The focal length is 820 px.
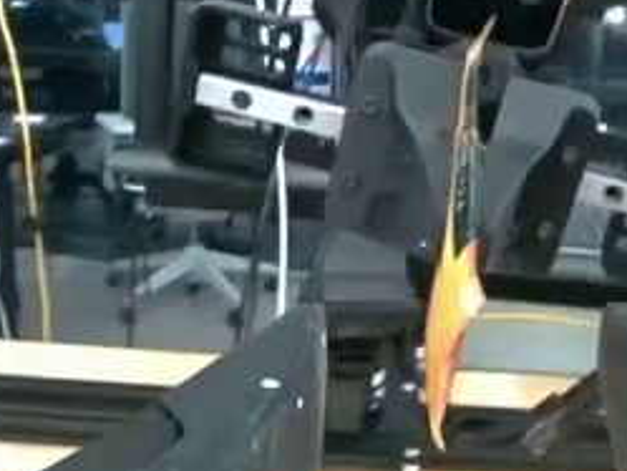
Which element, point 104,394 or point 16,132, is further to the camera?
point 16,132

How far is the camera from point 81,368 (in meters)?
0.753

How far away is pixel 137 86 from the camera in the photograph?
1.054 metres

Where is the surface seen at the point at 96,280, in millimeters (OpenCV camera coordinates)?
(-790, 163, 3071)

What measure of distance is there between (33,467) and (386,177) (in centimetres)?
47.2

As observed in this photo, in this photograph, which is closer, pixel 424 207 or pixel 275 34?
pixel 424 207

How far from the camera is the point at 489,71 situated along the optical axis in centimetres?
26.5

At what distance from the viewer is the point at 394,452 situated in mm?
627

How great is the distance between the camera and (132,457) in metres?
0.067

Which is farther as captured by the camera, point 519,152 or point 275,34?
point 275,34

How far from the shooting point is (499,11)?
0.265m

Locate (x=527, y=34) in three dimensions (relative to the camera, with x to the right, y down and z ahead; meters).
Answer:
(0.073, -0.068, 0.269)

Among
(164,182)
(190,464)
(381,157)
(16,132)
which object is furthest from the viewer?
(16,132)

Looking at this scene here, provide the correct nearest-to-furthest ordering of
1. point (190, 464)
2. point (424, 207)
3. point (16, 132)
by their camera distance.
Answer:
1. point (190, 464)
2. point (424, 207)
3. point (16, 132)

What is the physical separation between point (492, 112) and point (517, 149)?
3.9 centimetres

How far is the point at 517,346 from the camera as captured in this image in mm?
851

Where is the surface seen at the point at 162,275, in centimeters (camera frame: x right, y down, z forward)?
(-55.3, 14.6, 307.9)

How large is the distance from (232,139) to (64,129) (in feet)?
7.229

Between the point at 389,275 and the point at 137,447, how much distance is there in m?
0.539

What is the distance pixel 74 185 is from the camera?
3264mm

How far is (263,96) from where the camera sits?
0.263 m

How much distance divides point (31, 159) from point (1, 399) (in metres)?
1.561
